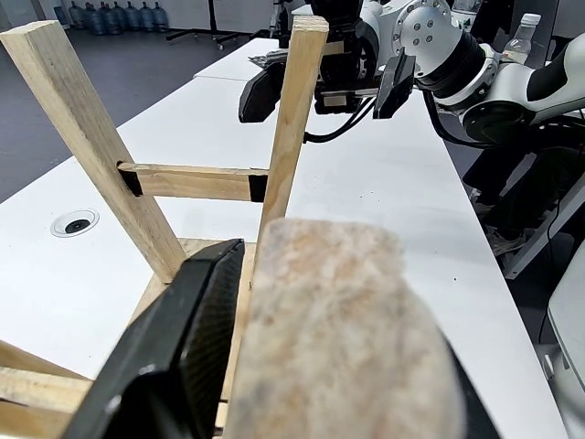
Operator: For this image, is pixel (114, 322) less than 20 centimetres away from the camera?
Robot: No
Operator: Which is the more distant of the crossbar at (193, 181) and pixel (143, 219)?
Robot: Pixel (143, 219)
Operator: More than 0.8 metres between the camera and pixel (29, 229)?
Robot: No
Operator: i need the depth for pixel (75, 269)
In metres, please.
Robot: About 0.337 metres
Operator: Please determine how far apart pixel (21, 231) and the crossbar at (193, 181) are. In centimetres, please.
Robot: About 35.4 centimetres
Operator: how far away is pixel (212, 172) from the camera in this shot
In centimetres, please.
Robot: About 19.6 centimetres
